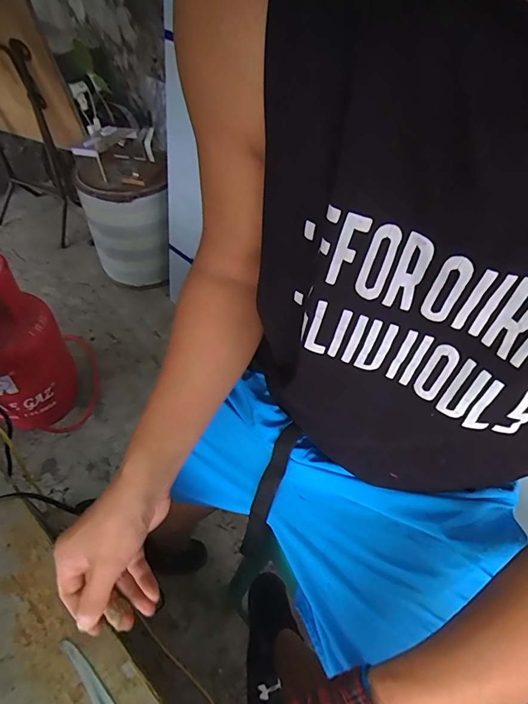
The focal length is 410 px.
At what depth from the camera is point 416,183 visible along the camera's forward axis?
0.685ft

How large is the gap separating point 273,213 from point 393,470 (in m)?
0.25

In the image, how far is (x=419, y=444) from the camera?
12.63 inches

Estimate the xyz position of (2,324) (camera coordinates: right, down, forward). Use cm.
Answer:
(-69.0, -7.3, 108.1)

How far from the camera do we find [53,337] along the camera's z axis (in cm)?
122.9

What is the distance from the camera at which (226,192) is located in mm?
317

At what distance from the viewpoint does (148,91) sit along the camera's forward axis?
2.34m

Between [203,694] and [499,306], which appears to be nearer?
[499,306]

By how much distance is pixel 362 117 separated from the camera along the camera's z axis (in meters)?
0.20

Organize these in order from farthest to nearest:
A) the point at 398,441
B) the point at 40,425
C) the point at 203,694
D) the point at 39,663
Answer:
the point at 40,425 > the point at 203,694 > the point at 39,663 > the point at 398,441

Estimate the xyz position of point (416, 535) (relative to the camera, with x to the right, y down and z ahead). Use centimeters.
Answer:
(15.7, 18.9, 42.0)

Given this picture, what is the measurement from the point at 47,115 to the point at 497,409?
2.21 metres

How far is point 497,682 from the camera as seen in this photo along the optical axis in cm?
27.4

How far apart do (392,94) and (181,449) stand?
1.083 feet

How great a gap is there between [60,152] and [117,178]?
2.234ft

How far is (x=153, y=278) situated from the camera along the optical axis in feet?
6.05

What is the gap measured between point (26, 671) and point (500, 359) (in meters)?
0.49

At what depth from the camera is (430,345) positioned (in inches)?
10.80

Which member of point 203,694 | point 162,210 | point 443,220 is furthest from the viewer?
point 162,210

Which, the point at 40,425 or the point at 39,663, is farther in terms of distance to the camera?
the point at 40,425

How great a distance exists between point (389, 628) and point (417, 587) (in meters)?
0.05

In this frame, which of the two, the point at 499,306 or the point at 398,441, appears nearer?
the point at 499,306

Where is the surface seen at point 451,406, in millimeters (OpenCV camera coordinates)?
(129, 37, 282)
